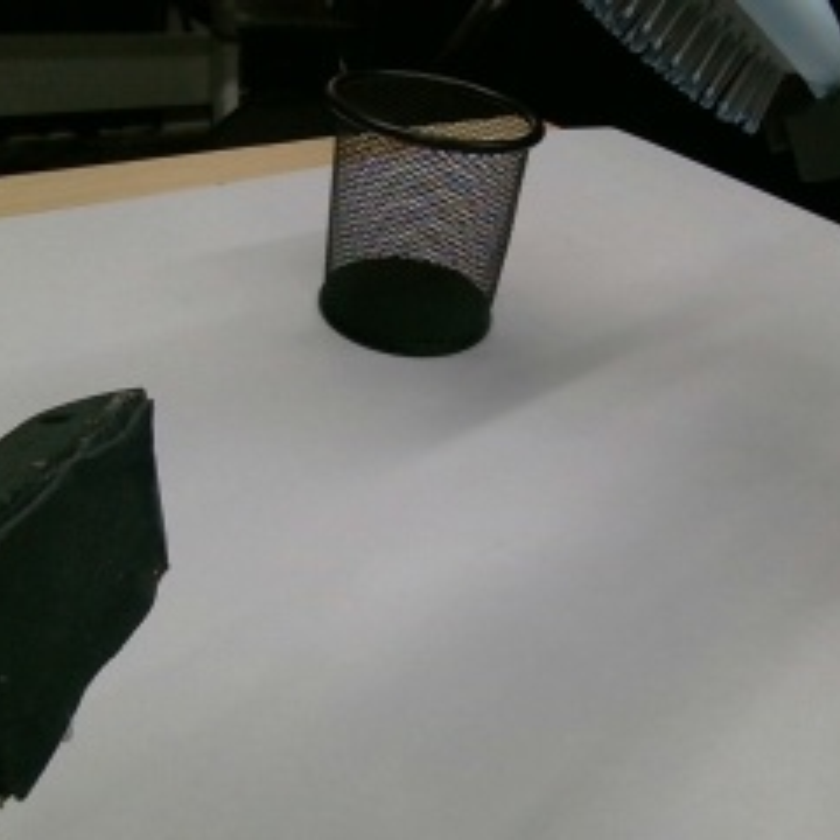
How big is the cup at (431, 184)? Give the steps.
Actual size: about 12.8 cm
Endpoints: (425, 356), (435, 76)
Size in the image = sqrt((435 - 425)^2 + (356 - 76)^2) = 280 px
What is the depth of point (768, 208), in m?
0.589
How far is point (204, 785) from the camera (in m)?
0.181
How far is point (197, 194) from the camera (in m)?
0.435
